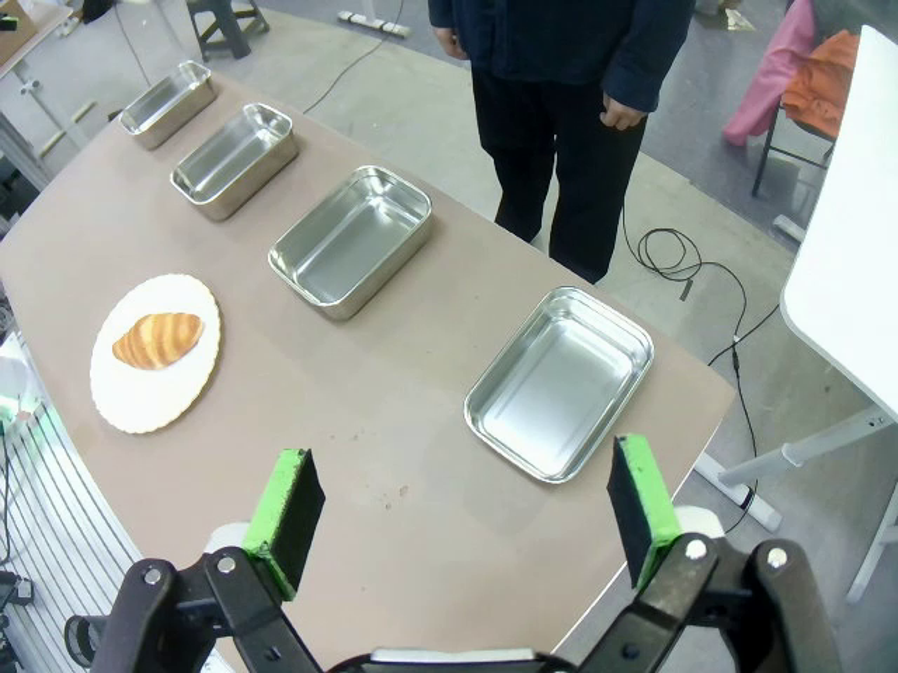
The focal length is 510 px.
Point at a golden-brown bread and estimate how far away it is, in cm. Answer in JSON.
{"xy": [160, 340], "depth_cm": 56.3}
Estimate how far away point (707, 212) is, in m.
1.660
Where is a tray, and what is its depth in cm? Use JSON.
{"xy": [547, 400], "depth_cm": 52.4}
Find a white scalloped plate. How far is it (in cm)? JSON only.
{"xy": [138, 400], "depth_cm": 56.1}
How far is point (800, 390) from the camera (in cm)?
136.0
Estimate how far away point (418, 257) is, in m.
0.608
